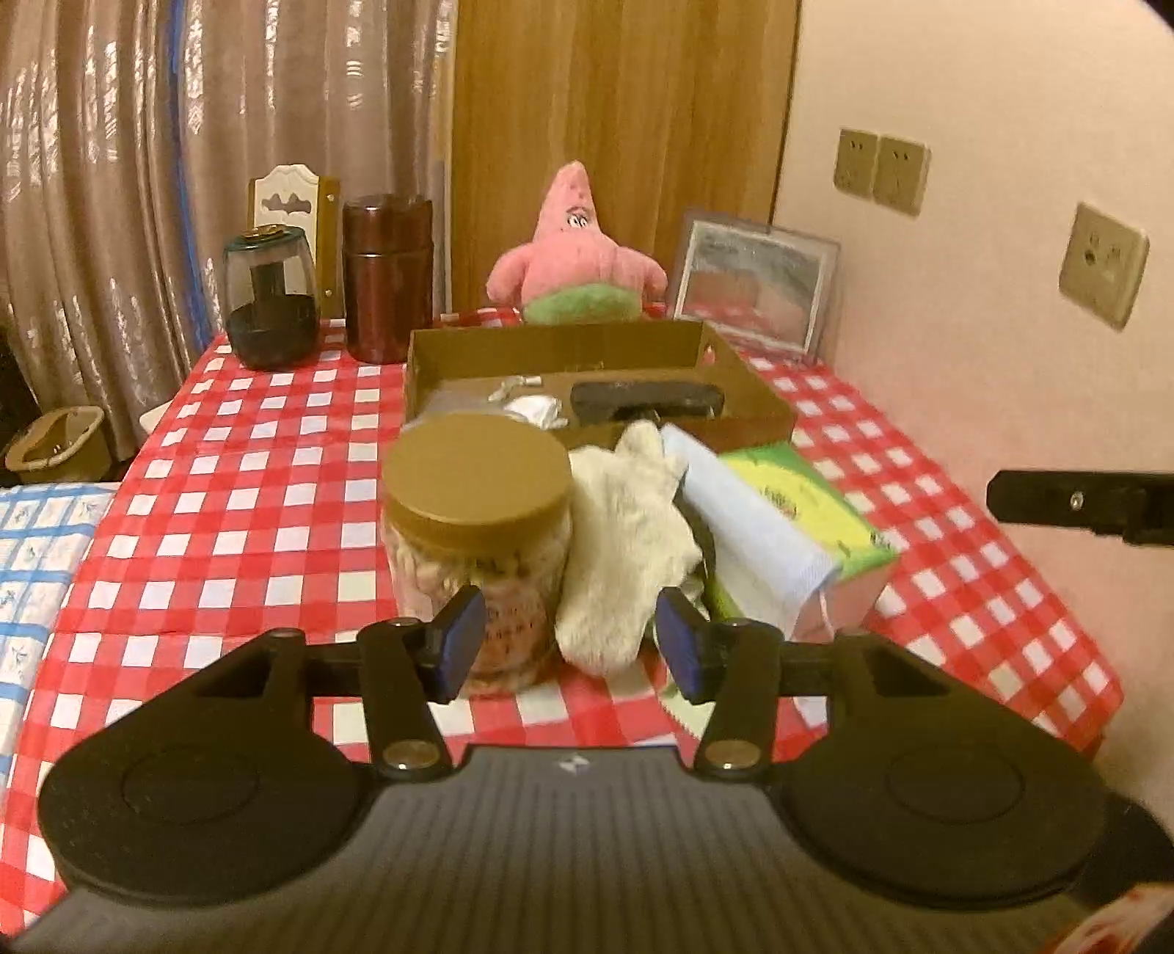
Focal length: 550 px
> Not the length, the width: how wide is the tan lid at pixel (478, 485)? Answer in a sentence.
The estimated width of the tan lid at pixel (478, 485) is 87 millimetres.
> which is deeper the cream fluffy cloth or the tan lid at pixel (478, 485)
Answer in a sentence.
Of the cream fluffy cloth and the tan lid at pixel (478, 485), the one sitting further away is the cream fluffy cloth.
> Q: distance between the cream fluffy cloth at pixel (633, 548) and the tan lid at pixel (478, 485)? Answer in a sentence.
The direct distance between the cream fluffy cloth at pixel (633, 548) and the tan lid at pixel (478, 485) works out to 118 millimetres.
